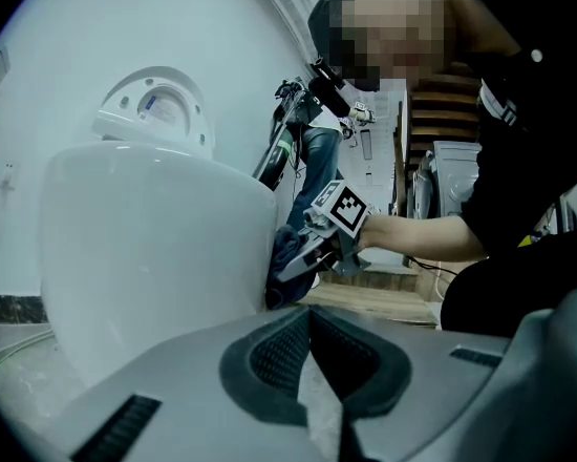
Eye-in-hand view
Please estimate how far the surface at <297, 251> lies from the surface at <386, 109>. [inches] 127.6 inches
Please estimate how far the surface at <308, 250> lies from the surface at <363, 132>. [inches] 140.0 inches
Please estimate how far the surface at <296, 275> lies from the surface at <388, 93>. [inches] 120.1 inches
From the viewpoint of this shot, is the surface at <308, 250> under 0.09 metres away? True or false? False.
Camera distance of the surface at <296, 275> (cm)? Estimated at 22.6 centimetres.
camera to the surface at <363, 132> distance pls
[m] 2.705 metres, roughly.
